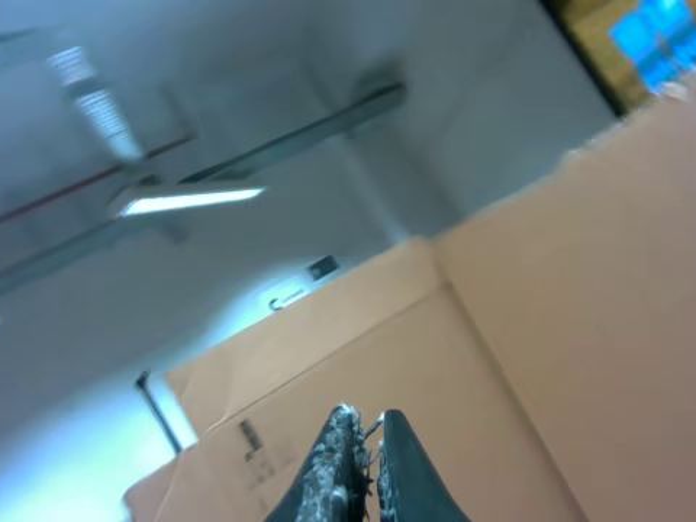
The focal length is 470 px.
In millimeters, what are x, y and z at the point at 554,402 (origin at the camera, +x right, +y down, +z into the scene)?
(361, 247, 797)

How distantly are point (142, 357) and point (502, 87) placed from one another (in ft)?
13.396

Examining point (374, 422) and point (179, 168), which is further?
point (179, 168)

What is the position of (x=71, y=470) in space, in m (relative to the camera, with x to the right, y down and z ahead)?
(-2.227, 1.697, 3.936)

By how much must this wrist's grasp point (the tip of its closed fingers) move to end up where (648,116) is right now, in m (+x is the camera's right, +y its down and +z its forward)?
(0.301, -0.182, 0.362)

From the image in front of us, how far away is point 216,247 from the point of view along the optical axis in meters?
4.640

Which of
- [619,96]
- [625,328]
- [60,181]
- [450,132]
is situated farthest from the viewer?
[450,132]

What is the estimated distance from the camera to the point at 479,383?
1.026 meters

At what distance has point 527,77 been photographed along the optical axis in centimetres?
411.1

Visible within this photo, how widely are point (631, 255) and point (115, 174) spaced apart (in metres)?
4.588

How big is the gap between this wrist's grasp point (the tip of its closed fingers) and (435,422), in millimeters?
991

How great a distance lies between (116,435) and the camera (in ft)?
13.316

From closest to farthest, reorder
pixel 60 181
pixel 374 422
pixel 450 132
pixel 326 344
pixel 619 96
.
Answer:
pixel 374 422, pixel 326 344, pixel 619 96, pixel 60 181, pixel 450 132

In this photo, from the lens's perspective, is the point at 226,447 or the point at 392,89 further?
the point at 392,89

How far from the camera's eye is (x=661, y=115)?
0.442 m

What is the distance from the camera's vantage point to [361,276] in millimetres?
1135

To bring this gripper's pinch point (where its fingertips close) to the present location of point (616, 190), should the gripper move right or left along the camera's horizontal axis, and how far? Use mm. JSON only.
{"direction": "right", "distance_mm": 301}

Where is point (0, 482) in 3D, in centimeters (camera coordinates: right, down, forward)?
(-272.1, 173.9, 386.3)

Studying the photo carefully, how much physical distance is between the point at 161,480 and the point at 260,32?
3.888 metres

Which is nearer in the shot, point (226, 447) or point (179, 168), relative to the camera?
point (226, 447)

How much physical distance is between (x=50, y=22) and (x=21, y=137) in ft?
3.150

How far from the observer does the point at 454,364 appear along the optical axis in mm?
1034

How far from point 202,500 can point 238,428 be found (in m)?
0.177

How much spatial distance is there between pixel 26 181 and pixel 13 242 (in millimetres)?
588

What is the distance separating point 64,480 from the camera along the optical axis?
153.91 inches

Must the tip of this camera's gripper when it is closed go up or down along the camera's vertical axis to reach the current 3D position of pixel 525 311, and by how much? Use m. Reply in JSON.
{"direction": "down", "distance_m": 0.049}

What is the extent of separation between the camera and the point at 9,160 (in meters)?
3.747
